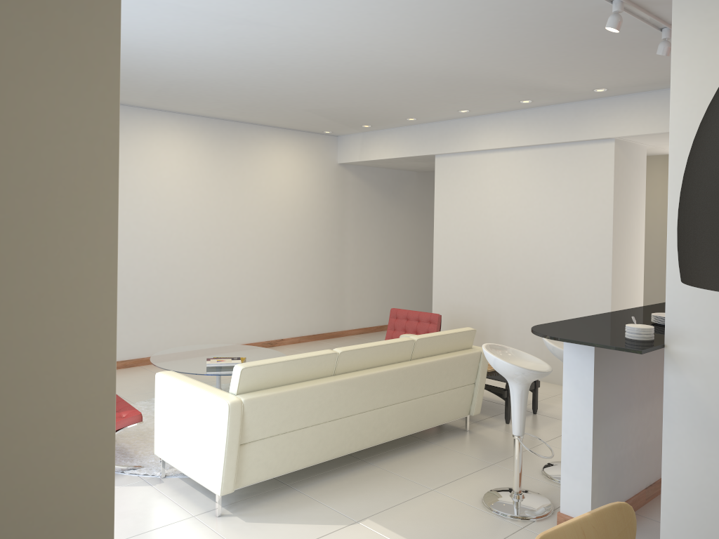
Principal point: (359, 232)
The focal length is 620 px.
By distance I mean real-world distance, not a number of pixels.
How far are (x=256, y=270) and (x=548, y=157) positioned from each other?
4238 millimetres

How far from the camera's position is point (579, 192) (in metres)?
6.93

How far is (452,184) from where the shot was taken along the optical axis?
27.0 ft

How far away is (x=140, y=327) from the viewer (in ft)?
25.2

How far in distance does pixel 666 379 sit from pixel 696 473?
45 centimetres

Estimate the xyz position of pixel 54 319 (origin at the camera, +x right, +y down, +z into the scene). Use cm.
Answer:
(-75, 21, 152)

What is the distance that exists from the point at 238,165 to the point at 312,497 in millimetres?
5434

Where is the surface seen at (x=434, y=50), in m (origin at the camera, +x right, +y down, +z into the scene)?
(0.60, -1.46, 4.99)

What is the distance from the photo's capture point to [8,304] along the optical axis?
57.2 inches

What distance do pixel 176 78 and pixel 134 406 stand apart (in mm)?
3208

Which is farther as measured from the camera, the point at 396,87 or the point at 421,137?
the point at 421,137

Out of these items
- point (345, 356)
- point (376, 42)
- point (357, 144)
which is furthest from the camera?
point (357, 144)

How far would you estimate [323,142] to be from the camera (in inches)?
378

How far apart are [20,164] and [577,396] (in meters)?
3.19

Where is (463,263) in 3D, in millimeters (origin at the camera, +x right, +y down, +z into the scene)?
(1358, 400, 8096)

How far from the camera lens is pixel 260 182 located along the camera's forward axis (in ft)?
29.0

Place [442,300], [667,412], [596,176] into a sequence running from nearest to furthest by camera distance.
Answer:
[667,412] → [596,176] → [442,300]

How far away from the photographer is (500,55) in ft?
16.7

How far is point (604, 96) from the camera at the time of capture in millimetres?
6574

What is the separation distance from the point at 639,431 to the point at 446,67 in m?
3.30

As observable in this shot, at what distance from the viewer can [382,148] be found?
29.8 feet

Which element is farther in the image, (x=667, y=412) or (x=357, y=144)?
(x=357, y=144)

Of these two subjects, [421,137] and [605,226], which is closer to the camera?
[605,226]
